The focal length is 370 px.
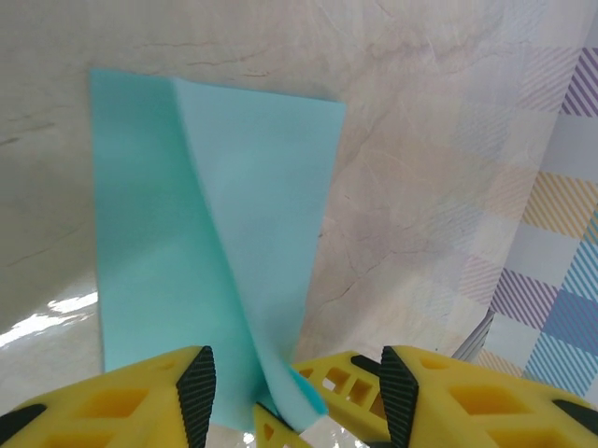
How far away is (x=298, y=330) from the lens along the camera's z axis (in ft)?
0.620

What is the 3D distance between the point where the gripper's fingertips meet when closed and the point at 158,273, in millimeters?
53

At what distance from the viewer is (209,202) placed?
12.1cm

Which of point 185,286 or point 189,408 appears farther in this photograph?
point 185,286

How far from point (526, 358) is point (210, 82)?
756mm

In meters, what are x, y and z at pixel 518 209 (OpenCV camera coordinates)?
(0.309, -0.022, 0.501)

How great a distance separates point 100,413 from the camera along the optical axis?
0.222ft

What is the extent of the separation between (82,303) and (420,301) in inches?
11.08

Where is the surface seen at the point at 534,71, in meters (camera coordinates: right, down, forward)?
(0.226, -0.144, 0.340)

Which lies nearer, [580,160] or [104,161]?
[104,161]

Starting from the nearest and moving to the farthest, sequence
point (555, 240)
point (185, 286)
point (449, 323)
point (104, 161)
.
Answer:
point (104, 161) < point (185, 286) < point (449, 323) < point (555, 240)

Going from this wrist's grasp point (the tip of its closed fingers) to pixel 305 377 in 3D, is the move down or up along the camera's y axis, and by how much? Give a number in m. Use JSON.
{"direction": "down", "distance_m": 0.035}

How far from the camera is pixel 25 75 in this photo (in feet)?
0.248

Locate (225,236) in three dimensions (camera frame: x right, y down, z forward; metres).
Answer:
(-0.024, 0.004, 0.131)

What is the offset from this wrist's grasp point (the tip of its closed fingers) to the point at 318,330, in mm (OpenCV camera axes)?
(13, 24, 113)

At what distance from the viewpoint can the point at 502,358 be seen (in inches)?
26.86

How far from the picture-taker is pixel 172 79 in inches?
3.86

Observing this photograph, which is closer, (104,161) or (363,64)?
(104,161)

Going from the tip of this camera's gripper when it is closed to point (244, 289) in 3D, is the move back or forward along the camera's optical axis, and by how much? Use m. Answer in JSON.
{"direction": "forward", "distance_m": 0.055}

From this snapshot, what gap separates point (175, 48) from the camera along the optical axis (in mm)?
96

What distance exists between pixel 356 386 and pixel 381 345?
0.432 feet

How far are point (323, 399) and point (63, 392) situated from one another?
12.0 cm

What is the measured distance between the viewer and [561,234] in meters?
0.572

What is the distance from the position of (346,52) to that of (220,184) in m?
0.074

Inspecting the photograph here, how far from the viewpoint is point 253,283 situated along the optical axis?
0.494 feet

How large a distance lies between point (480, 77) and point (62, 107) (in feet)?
0.850

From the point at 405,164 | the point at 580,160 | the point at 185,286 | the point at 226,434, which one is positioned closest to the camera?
the point at 185,286
